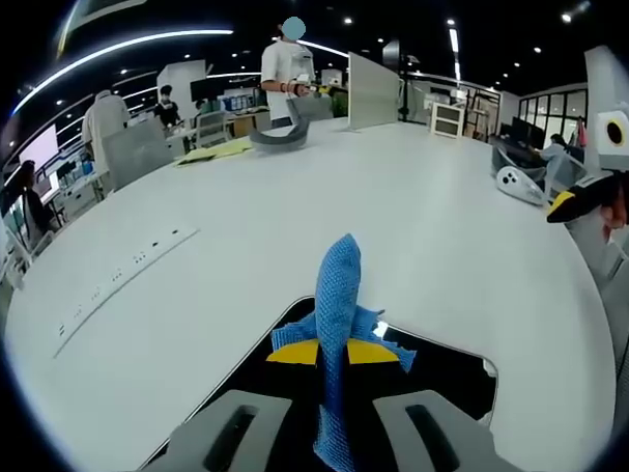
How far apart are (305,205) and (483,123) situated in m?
6.09

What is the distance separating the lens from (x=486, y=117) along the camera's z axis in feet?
11.70

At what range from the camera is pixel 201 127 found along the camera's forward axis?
7.265 ft

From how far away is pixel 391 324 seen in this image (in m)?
0.14

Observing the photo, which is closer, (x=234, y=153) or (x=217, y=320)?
(x=217, y=320)

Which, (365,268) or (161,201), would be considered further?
(161,201)

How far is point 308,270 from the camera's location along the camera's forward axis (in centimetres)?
19.1

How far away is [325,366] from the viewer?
9.1cm

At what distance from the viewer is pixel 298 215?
26.9cm

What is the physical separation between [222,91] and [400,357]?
13.927ft

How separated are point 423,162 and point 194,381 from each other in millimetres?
568

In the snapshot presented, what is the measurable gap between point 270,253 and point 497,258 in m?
0.25

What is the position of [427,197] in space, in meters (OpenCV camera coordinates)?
(0.173, -0.061, 0.303)

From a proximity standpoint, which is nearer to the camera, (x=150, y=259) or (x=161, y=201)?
(x=150, y=259)

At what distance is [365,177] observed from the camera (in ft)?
1.21

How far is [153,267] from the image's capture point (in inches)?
7.92

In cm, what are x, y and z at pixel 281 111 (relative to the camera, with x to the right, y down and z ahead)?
(-21.6, -78.0, 120.8)

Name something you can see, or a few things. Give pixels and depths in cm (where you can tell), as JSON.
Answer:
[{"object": "white table", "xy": [418, 218], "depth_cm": 25.4}, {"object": "dark rectangular mirror", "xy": [444, 368]}, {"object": "upright grey panel", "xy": [370, 88], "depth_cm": 86.3}, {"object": "blue cleaning cloth", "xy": [338, 290], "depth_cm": 11.5}]
